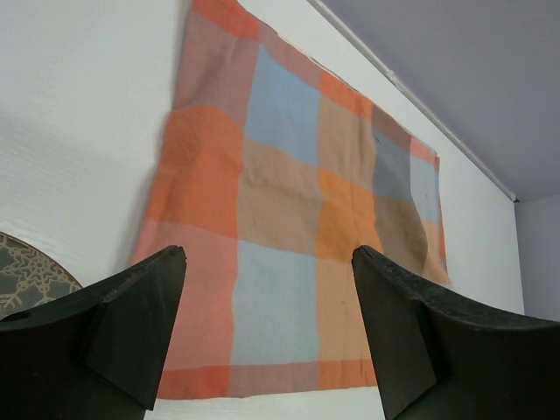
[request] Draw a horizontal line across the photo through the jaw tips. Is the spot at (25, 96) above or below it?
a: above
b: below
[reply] a
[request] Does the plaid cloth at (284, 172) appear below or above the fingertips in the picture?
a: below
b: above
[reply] b
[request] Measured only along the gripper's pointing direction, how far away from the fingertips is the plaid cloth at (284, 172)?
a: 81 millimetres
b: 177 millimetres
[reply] b
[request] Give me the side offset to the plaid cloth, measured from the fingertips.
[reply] right: 9 millimetres
